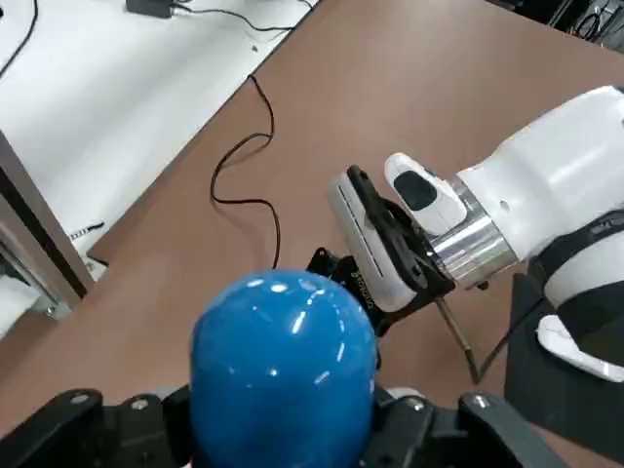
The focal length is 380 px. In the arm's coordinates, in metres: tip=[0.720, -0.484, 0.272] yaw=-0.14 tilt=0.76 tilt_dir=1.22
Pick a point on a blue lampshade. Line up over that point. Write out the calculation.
Blue lampshade: pixel (283, 363)
Going straight down, the gripper lands at: (293, 362)
Offset right in the picture ~ -0.010 m
Offset up in the picture ~ -0.019 m
Picture right, in the arm's axes = (cos(yaw), sin(yaw)) = (cos(-0.14), sin(-0.14)) = (0.990, -0.140)
Picture up, in the arm's axes = (-sin(yaw), cos(yaw)) = (0.140, 0.990)
Move = offset right * picture right + offset up * picture up = -0.010 * (0.990, -0.140) + (-0.019) * (0.140, 0.990) = (-0.013, -0.017) m
New position = tip + move = (0.720, -0.484) + (-0.013, -0.017) = (0.707, -0.501) m
Distance to move = sqrt((-0.013)**2 + (-0.017)**2) = 0.021 m
Lined up before the move (within 0.02 m)? 0.021 >= 0.02, so no
